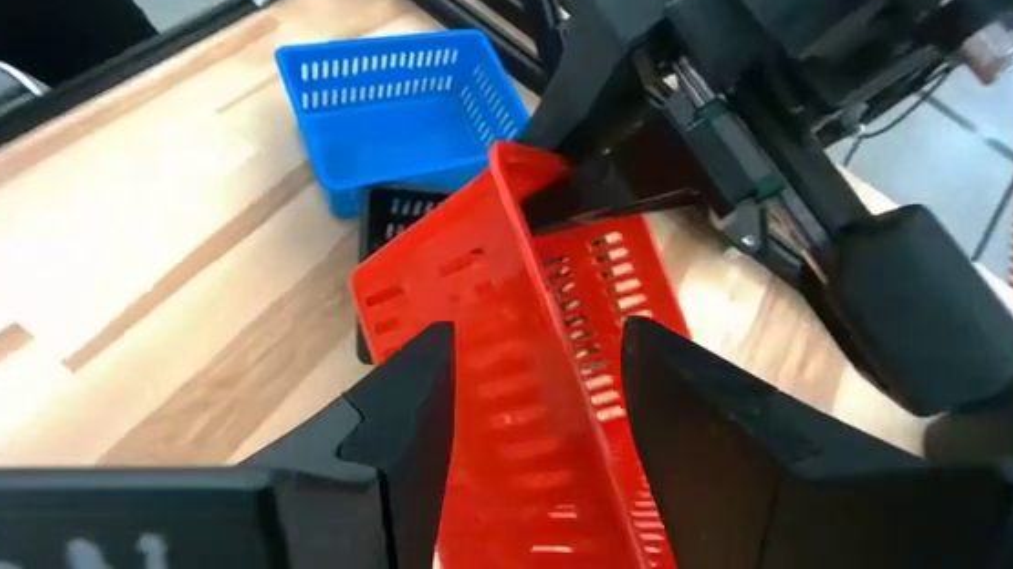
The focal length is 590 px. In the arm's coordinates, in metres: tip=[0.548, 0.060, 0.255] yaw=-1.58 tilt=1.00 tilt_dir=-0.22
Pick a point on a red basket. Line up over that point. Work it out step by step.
Red basket: pixel (550, 506)
Spot straight below the gripper: (484, 397)
Error right in the image ≈ 0.017 m
Error up in the image ≈ -0.021 m
Image right, in the arm's axes = (cos(yaw), sin(yaw)) = (cos(-1.58), sin(-1.58)) = (-0.009, -1.000)
Image up, in the arm's axes = (-sin(yaw), cos(yaw)) = (1.000, -0.009)
Move = error right · image right + error up · image up = 0.017 · (-0.009, -1.000) + (-0.021) · (1.000, -0.009) = (-0.021, -0.017) m
Target = tip + move = (0.548, 0.060) + (-0.021, -0.017) = (0.527, 0.043) m
Distance to move = √((-0.021)² + (-0.017)²) = 0.027 m
Already lined up (within 0.02 m)? 0.027 ≥ 0.02, so no
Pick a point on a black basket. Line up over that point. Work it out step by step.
Black basket: pixel (395, 205)
Spot straight below the gripper: (484, 397)
Error right in the image ≈ -0.002 m
Error up in the image ≈ 0.178 m
Image right, in the arm's axes = (cos(yaw), sin(yaw)) = (cos(-1.58), sin(-1.58)) = (-0.009, -1.000)
Image up, in the arm's axes = (-sin(yaw), cos(yaw)) = (1.000, -0.009)
Move = error right · image right + error up · image up = -0.002 · (-0.009, -1.000) + 0.178 · (1.000, -0.009) = (0.178, 0.000) m
Target = tip + move = (0.548, 0.060) + (0.178, 0.000) = (0.726, 0.060) m
Distance to move = √(0.178² + 0.000²) = 0.178 m
Already lined up (within 0.02 m)? 0.178 ≥ 0.02, so no
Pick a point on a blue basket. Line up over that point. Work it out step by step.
Blue basket: pixel (407, 103)
Spot straight below the gripper: (484, 397)
Error right in the image ≈ 0.003 m
Error up in the image ≈ 0.303 m
Image right, in the arm's axes = (cos(yaw), sin(yaw)) = (cos(-1.58), sin(-1.58)) = (-0.009, -1.000)
Image up, in the arm's axes = (-sin(yaw), cos(yaw)) = (1.000, -0.009)
Move = error right · image right + error up · image up = 0.003 · (-0.009, -1.000) + 0.303 · (1.000, -0.009) = (0.303, -0.006) m
Target = tip + move = (0.548, 0.060) + (0.303, -0.006) = (0.851, 0.054) m
Distance to move = √(0.303² + (-0.006)²) = 0.303 m
Already lined up (within 0.02 m)? 0.303 ≥ 0.02, so no
